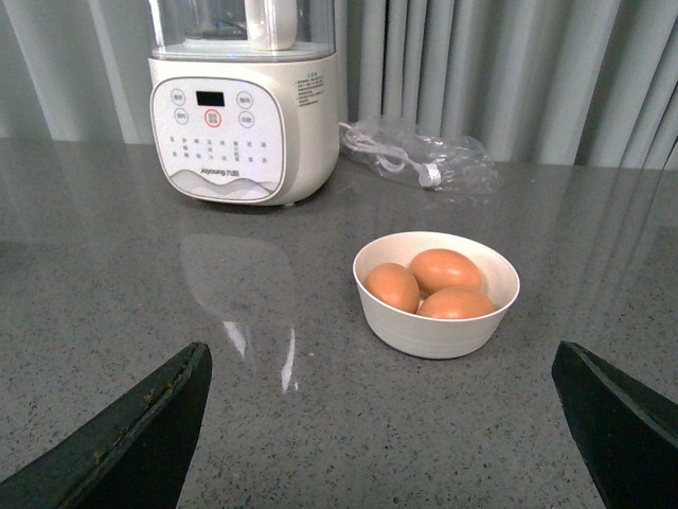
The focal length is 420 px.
The topmost egg is on the left or the right of the end effector? -> right
The white bowl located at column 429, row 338 sits on which side of the fingers, left or right? -> right
Tell me how much farther the gripper must advance to line up with the topmost egg. -> around 20.3 centimeters
